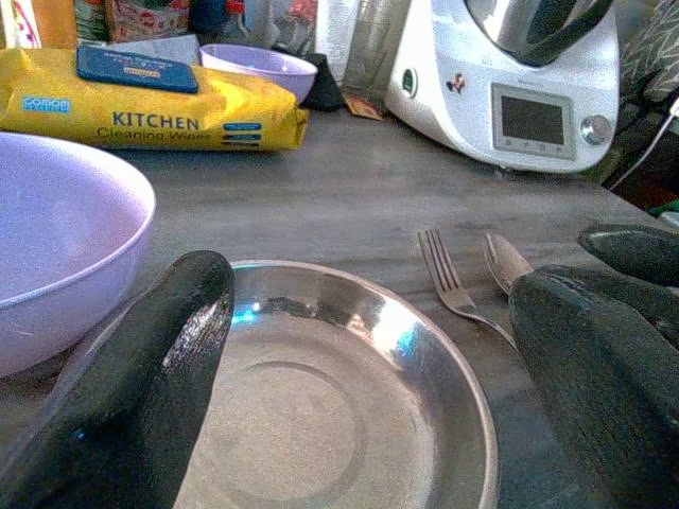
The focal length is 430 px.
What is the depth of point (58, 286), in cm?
14.2
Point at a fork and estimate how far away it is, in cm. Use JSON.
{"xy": [451, 292], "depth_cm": 30.1}
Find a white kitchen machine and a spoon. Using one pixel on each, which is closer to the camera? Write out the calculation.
White kitchen machine: pixel (505, 80), depth ≈ 54.4 cm
Spoon: pixel (505, 262), depth ≈ 32.3 cm
Depths: 32.3 < 54.4
Closer to the camera: spoon
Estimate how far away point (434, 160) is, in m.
0.540
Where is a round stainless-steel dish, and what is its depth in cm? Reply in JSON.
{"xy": [347, 403], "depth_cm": 20.8}
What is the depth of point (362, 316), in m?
0.240
